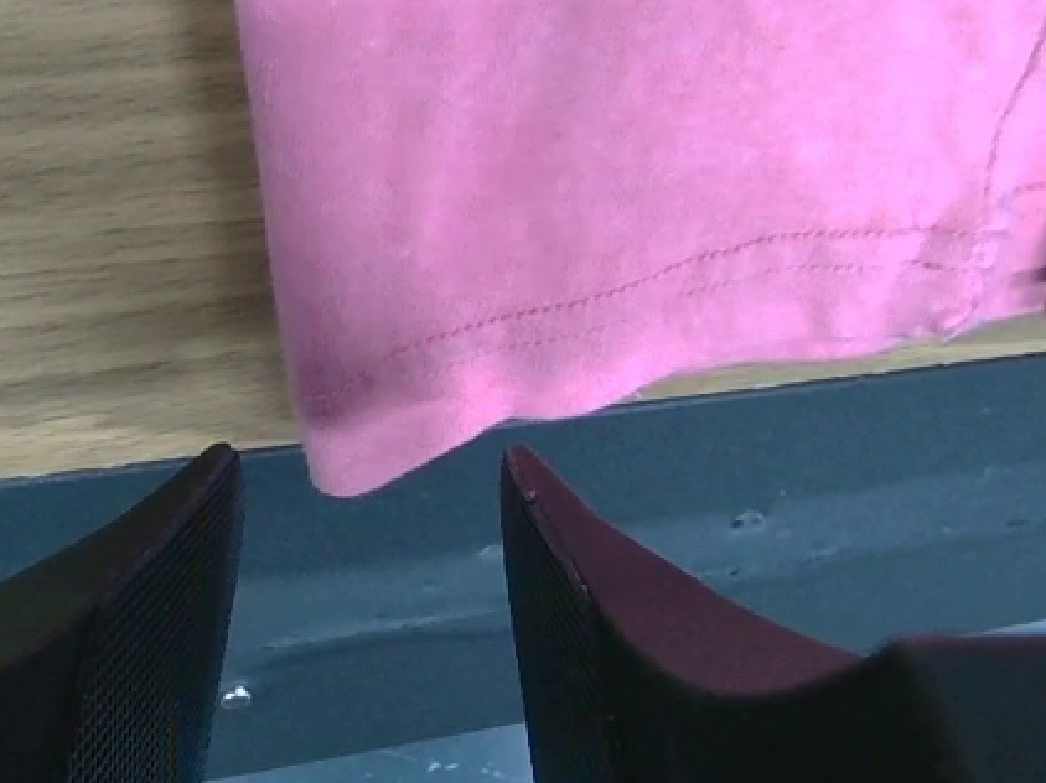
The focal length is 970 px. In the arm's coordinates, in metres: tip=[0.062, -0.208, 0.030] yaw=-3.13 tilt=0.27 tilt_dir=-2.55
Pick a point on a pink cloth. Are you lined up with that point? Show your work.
Pink cloth: pixel (665, 58)
Spot straight below the gripper: (360, 425)
Error right in the picture ≈ 0.046 m
Error up in the picture ≈ 0.053 m
Picture right, in the arm's axes = (cos(yaw), sin(yaw)) = (cos(-3.13), sin(-3.13)) = (-1.000, -0.012)
Picture up, in the arm's axes = (-sin(yaw), cos(yaw)) = (0.012, -1.000)
Move = error right * picture right + error up * picture up = 0.046 * (-1.000, -0.012) + 0.053 * (0.012, -1.000) = (-0.045, -0.054) m
Goal = tip + move = (0.062, -0.208) + (-0.045, -0.054) = (0.017, -0.262) m
Length of the move = sqrt((-0.045)^2 + (-0.054)^2) = 0.070 m
Lined up (within 0.02 m)? 0.070 >= 0.02, so no
